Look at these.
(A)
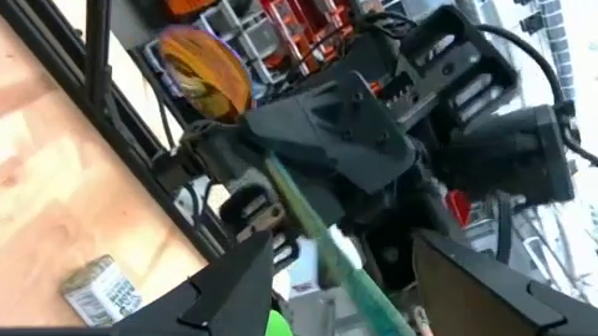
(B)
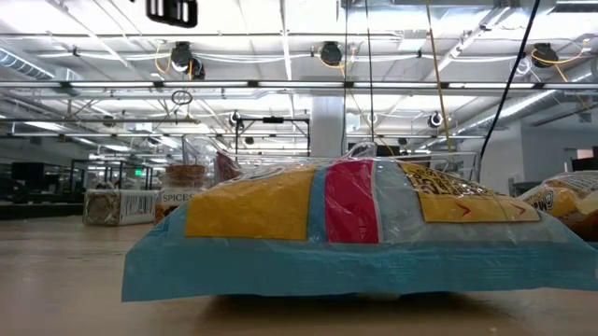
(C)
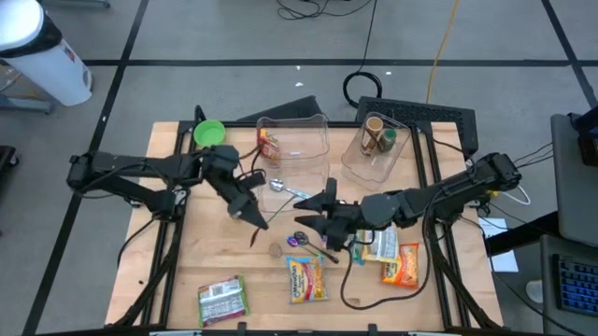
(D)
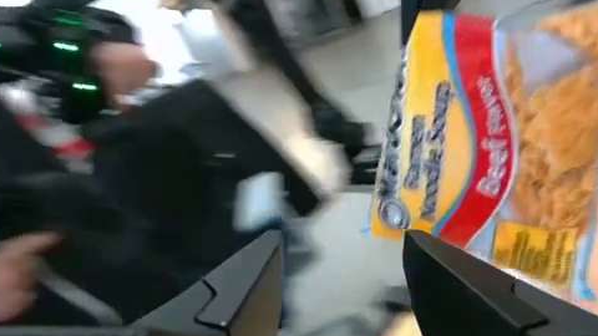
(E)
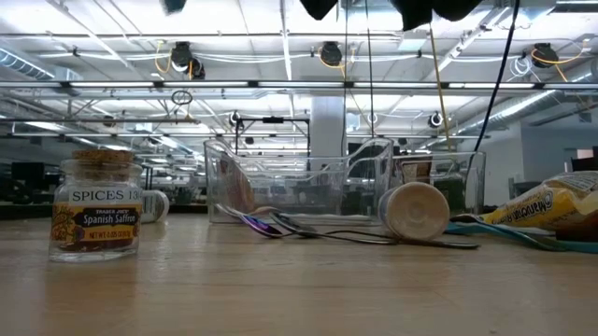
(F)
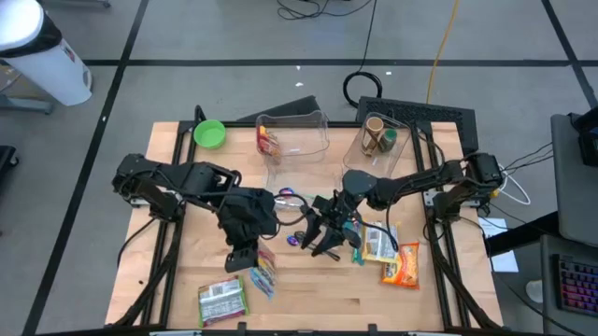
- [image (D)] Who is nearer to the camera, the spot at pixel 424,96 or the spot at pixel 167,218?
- the spot at pixel 424,96
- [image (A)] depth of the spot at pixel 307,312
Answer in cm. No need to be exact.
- 294 cm
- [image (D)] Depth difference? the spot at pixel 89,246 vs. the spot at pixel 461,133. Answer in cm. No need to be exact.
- 54 cm
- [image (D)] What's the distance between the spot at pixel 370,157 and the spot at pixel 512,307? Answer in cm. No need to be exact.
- 69 cm
